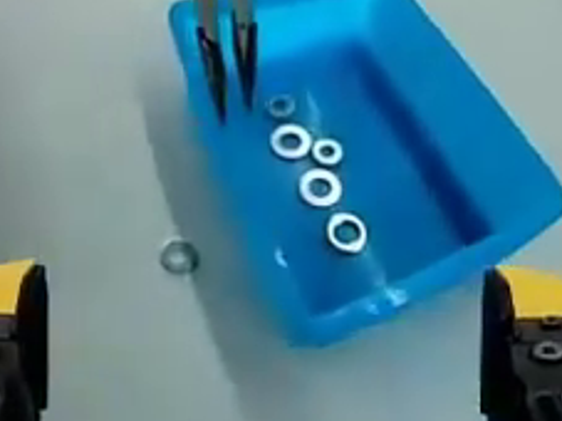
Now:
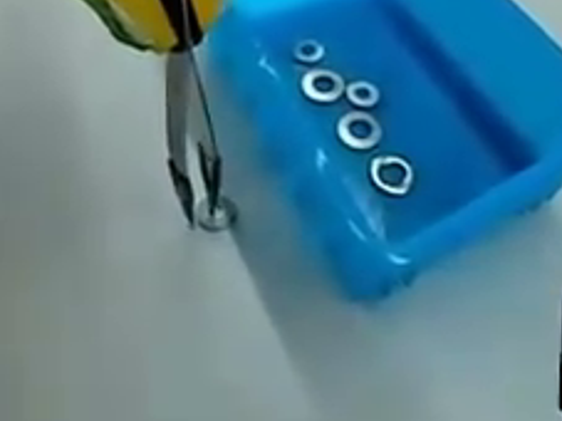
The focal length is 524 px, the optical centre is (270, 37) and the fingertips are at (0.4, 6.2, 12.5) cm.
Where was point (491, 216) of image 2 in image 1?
[435, 287]
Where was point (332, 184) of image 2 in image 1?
[288, 240]
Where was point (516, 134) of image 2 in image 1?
[471, 205]
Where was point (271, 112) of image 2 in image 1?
[239, 165]
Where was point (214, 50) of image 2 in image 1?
[192, 104]
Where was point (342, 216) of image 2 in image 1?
[294, 274]
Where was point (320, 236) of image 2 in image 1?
[273, 290]
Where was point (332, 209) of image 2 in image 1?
[285, 265]
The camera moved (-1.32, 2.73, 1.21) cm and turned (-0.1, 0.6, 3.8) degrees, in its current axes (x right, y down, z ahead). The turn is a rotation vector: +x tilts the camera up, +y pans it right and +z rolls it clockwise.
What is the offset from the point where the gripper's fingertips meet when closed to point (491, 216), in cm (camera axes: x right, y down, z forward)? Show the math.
In image 1: (435, 287)
Lens distortion: too large to triangulate
Estimated depth: about 14.1 cm
Right of the camera: about 6.6 cm
Down from the camera: about 5.4 cm
From the fingertips = (right, down, depth) - fingertips = (6.6, 5.4, 14.1) - (0.4, 6.2, 12.5) = (6.2, -0.8, 1.6) cm
Between the fingers? no
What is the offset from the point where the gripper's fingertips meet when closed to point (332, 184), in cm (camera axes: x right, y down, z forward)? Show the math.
In image 1: (288, 240)
Lens distortion: too large to triangulate
Estimated depth: about 15.3 cm
Right of the camera = (x - centre x) * depth / focal length = (332 - 270) * 15.3 / 524 = 1.8 cm
Down from the camera = (y - centre y) * depth / focal length = (184 - 37) * 15.3 / 524 = 4.3 cm
From the fingertips = (right, down, depth) - fingertips = (1.8, 4.3, 15.3) - (0.4, 6.2, 12.5) = (1.4, -1.9, 2.8) cm
Between the fingers? no
